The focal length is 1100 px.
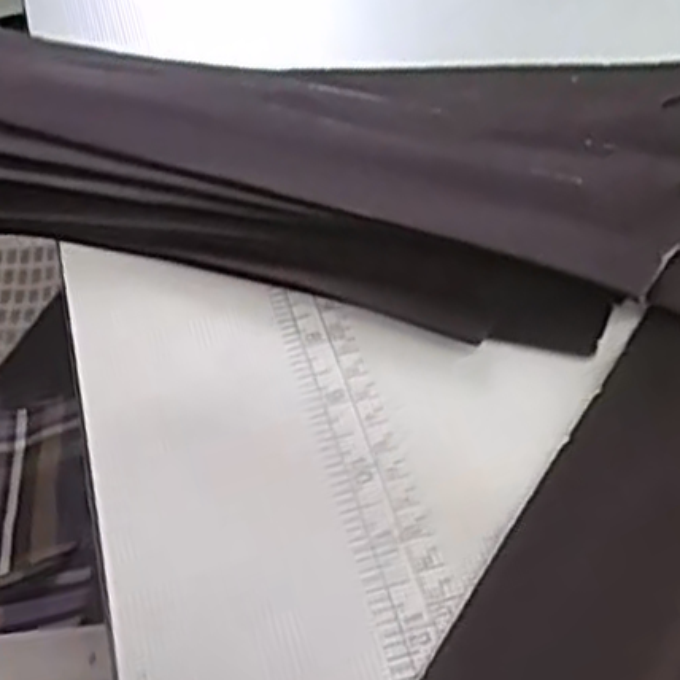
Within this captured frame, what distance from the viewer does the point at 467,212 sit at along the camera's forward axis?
365 mm

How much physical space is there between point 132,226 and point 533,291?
13.7 cm

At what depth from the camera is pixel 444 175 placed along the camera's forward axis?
1.245 ft

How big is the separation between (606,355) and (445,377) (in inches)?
1.97

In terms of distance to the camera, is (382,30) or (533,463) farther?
(382,30)

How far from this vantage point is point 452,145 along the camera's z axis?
0.396 meters

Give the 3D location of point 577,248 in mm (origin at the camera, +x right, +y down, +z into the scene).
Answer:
(76, -29, 357)

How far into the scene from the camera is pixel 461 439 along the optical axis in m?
0.324

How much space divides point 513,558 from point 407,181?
14.2cm

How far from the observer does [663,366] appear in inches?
13.34

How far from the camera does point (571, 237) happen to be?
14.16 inches

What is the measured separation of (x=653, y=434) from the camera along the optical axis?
320 millimetres

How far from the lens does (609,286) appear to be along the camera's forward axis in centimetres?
34.9

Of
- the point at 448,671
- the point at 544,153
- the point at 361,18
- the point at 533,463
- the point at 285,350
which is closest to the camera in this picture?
the point at 448,671

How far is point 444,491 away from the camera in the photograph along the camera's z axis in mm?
313

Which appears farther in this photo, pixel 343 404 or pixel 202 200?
pixel 202 200

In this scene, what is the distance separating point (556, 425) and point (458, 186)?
9.4 centimetres

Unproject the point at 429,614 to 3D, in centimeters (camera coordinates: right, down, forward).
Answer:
(2.3, 7.0, 28.7)

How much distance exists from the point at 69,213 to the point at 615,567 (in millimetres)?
211

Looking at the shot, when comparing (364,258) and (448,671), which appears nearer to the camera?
(448,671)

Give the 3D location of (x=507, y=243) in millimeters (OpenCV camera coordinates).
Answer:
(54, -31, 355)

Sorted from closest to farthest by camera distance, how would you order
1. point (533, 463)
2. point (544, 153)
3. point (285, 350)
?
point (533, 463)
point (285, 350)
point (544, 153)

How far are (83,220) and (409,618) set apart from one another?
179mm
